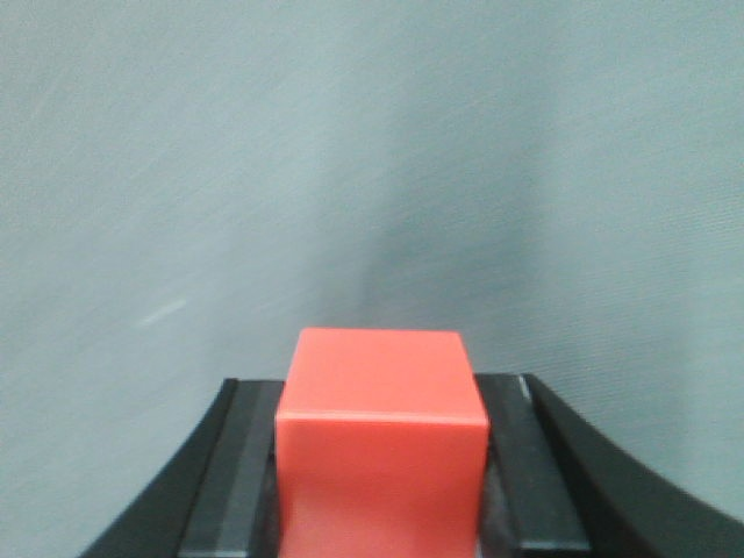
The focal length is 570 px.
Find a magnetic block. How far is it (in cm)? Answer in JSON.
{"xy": [384, 419], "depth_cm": 8.9}
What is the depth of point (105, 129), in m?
0.24
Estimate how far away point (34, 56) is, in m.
0.25
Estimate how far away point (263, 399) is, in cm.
10.1
